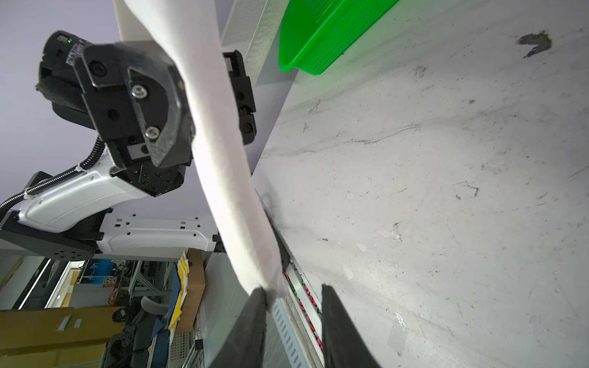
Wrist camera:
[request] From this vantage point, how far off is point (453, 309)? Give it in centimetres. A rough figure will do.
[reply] ~24 centimetres
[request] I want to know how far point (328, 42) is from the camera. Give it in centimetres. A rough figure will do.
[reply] ~45 centimetres
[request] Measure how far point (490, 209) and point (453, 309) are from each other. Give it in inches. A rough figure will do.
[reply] ~4 inches
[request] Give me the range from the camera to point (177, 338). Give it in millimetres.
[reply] ~807 millimetres
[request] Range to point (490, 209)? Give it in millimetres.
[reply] ~231 millimetres
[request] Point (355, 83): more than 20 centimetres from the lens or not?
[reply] yep
